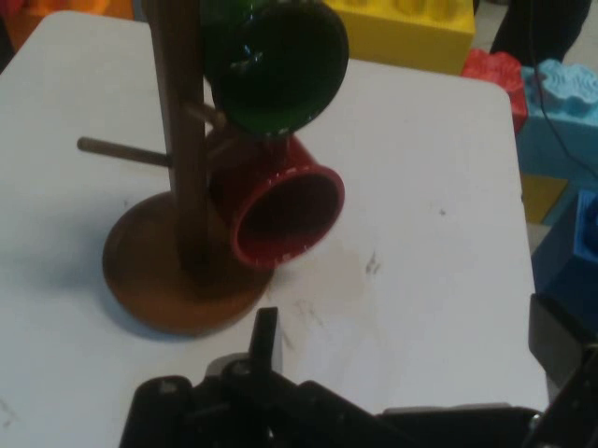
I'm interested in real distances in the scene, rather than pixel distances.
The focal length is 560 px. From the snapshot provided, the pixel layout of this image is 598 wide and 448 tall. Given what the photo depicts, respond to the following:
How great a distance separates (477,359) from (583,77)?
2.578ft

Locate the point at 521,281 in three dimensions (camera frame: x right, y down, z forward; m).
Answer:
(0.207, 0.054, 0.532)

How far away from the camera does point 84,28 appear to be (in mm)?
697

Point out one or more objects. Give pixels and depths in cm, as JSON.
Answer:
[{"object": "post", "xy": [182, 139], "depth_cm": 36.6}]

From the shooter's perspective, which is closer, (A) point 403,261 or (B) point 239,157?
(B) point 239,157

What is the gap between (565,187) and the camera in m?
1.166

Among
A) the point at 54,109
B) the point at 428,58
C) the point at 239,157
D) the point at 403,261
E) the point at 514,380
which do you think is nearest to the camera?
the point at 239,157

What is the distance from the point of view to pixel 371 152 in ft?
2.025

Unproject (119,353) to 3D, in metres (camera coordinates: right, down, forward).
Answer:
(-0.142, 0.103, 0.449)

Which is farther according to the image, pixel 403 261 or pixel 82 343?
pixel 403 261

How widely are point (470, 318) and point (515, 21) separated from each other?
811 millimetres

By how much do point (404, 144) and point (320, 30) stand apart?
31.3 centimetres

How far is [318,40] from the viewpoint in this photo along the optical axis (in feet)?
1.135

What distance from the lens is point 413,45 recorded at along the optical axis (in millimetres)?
955

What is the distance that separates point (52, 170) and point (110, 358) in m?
0.214

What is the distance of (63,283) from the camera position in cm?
48.2

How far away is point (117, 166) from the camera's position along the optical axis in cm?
56.7

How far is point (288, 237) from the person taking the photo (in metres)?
0.465
